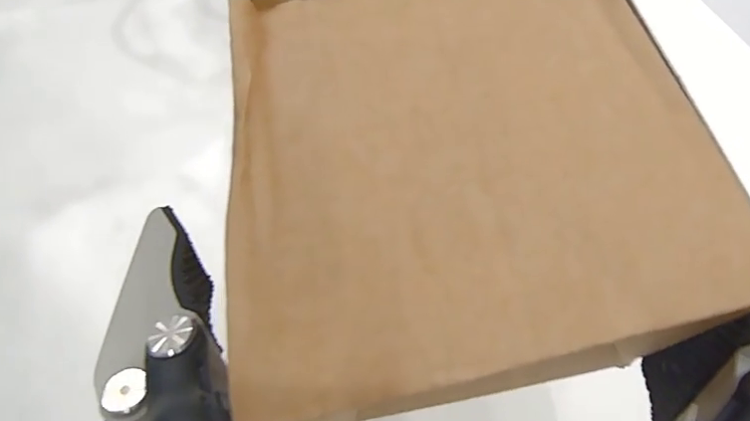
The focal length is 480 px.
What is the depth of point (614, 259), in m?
0.069
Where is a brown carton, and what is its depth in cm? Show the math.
Position in the image: (481, 188)
Opposite edges: (230, 194), (708, 131)
Size in the image = √((708 − 230)² + (194 − 131)²) = 482 px
True size ≈ 8.1 cm
Depth = focal length × true size ÷ size in the image = 480 × 8.1 ÷ 482 = 8.1 cm
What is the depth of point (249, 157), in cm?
8.3
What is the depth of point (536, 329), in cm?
6.6
